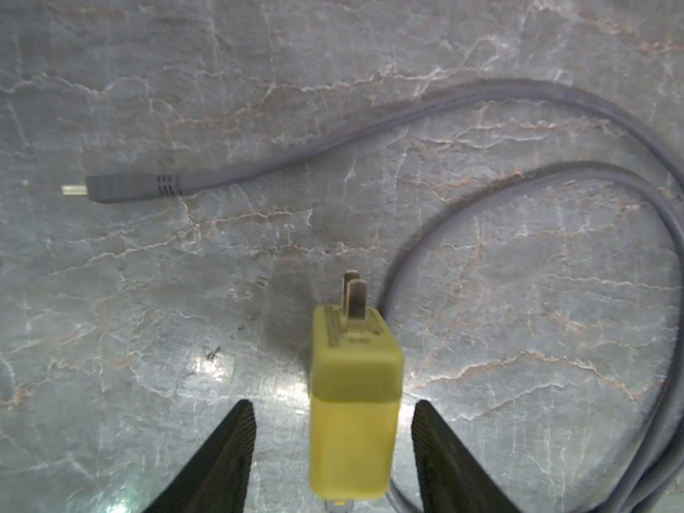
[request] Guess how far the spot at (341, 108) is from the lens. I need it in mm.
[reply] 108 millimeters.
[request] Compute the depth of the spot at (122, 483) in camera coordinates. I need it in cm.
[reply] 11.5 centimeters.
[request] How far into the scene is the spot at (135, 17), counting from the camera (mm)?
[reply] 92 millimeters.
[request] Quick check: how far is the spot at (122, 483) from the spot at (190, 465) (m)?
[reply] 0.084 meters.
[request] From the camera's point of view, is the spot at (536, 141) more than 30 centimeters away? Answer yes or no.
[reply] No.
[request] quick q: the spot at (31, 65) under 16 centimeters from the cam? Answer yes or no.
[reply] Yes.
